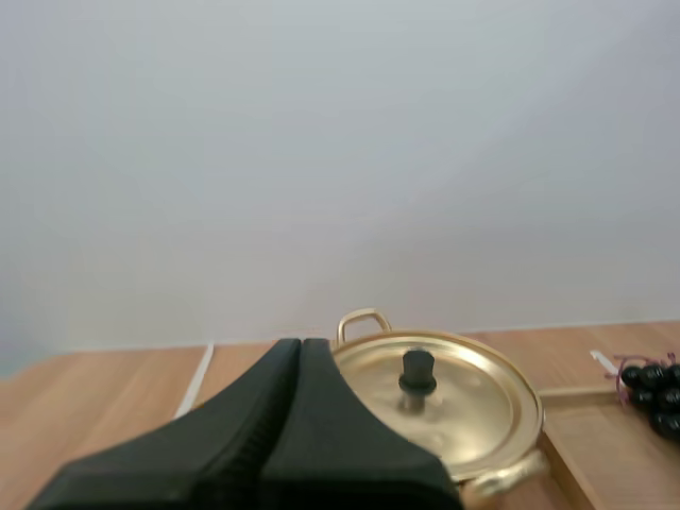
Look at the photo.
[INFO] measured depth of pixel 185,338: 51.1 cm.
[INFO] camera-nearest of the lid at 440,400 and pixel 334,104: The lid at 440,400.
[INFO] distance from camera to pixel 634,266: 50.3 cm.
